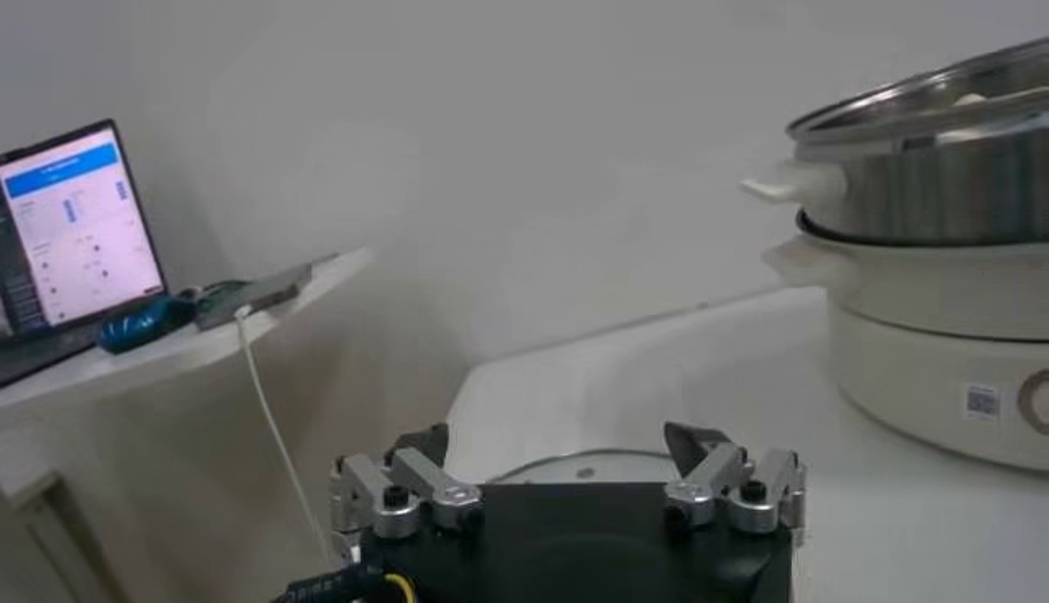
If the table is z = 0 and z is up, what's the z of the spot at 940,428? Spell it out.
twenty-seven millimetres
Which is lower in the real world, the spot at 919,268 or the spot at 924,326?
the spot at 924,326
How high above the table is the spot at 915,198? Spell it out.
one hundred seventy-six millimetres
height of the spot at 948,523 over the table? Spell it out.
zero millimetres
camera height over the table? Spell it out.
two hundred sixty-two millimetres
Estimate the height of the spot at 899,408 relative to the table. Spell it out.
thirty-one millimetres
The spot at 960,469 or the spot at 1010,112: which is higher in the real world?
the spot at 1010,112
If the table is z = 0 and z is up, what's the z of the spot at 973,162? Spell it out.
one hundred ninety-three millimetres
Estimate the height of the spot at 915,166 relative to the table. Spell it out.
one hundred ninety-four millimetres
